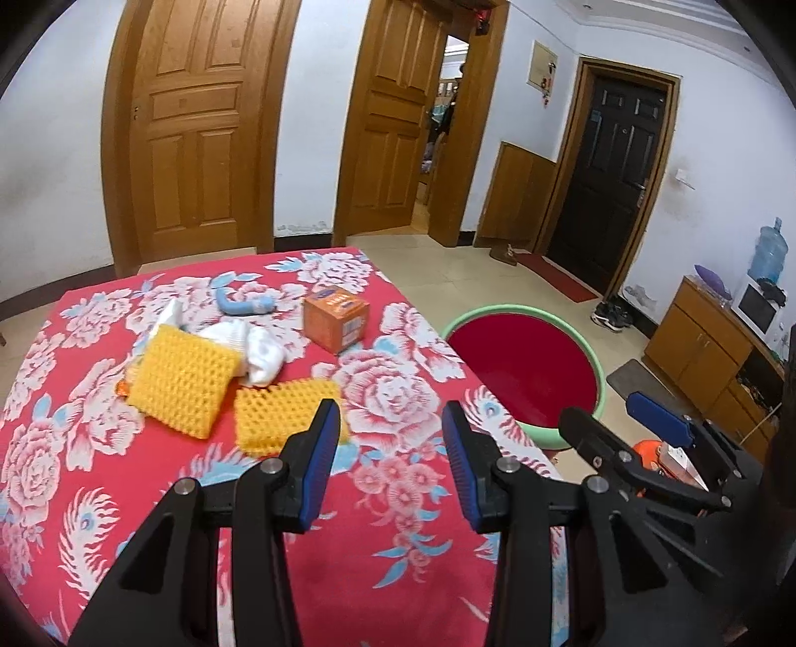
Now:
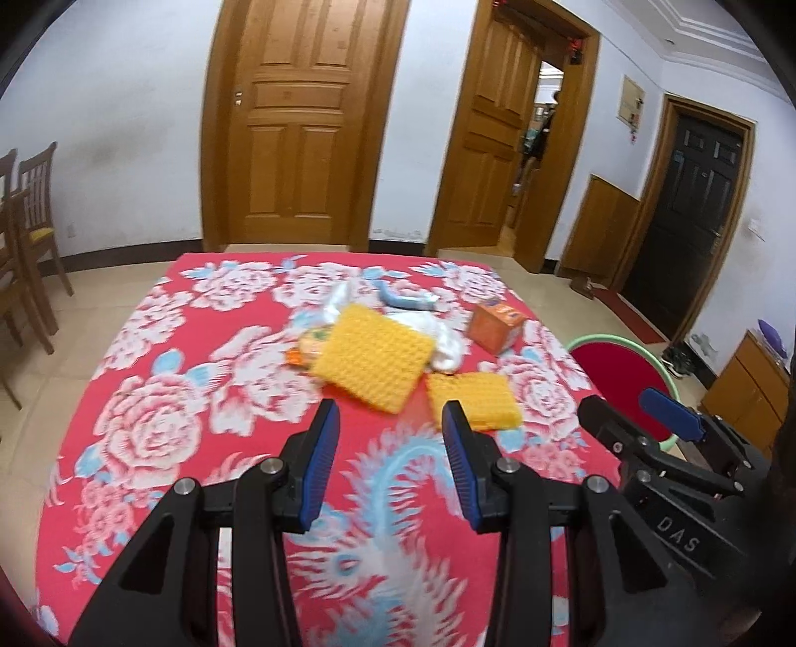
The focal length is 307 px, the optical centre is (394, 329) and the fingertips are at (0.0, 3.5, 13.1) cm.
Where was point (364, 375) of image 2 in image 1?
[168, 401]
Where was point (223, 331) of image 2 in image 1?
[81, 369]
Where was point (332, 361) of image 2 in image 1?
[141, 390]
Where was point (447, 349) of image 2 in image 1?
[258, 359]
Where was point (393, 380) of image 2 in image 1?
[195, 403]
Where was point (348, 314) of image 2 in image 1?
[157, 337]
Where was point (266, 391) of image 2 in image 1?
[104, 425]
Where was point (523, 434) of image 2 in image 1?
[355, 449]
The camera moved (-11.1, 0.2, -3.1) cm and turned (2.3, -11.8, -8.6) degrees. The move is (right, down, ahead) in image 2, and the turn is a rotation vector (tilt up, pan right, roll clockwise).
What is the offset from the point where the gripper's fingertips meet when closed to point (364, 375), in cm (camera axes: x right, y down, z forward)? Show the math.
In image 1: (168, 401)
Lens distortion: too large to triangulate
Depth ≈ 23.6 cm
Right of the camera = (x − centre x) × depth / focal length = (364 − 394) × 23.6 / 307 = -2.3 cm
Down from the camera = (y − centre y) × depth / focal length = (375 − 329) × 23.6 / 307 = 3.5 cm
From the fingertips = (right, down, depth) − fingertips = (-2.3, 3.5, 23.6) − (0.0, 3.5, 13.1) = (-2.3, 0.0, 10.5) cm
Between the fingers? no
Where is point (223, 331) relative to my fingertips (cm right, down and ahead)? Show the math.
In image 1: (81, 369)
Lens distortion: too large to triangulate
Depth ≈ 28.3 cm
Right of the camera ≈ -17.8 cm
Down from the camera ≈ 0.2 cm
From the fingertips = (right, down, depth) − fingertips = (-17.8, 0.2, 28.3) − (0.0, 3.5, 13.1) = (-17.8, -3.3, 15.2) cm
Between the fingers? no
